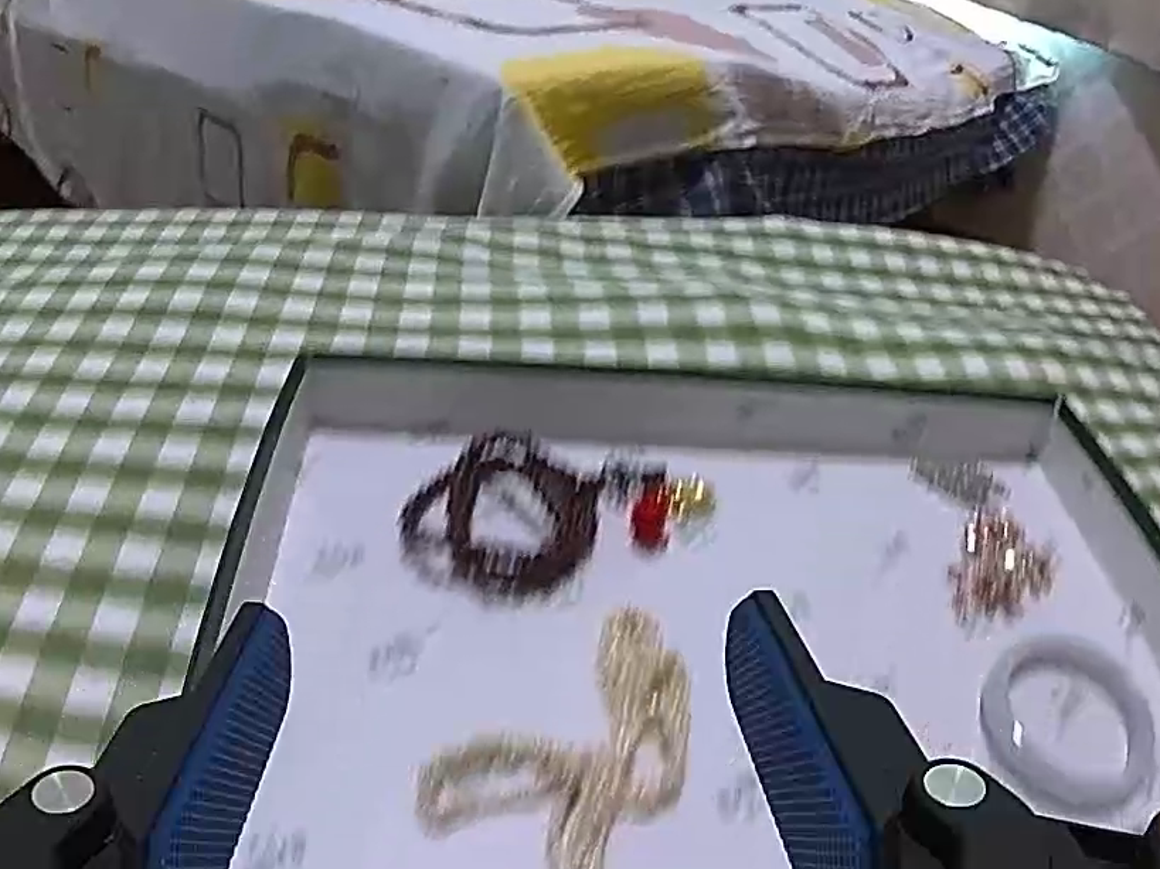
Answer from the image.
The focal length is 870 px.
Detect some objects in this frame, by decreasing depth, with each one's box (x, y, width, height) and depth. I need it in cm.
dark brown bead bracelet: [399, 432, 267, 168], 30.0 cm
white ring bangle: [980, 637, 174, 174], 22.0 cm

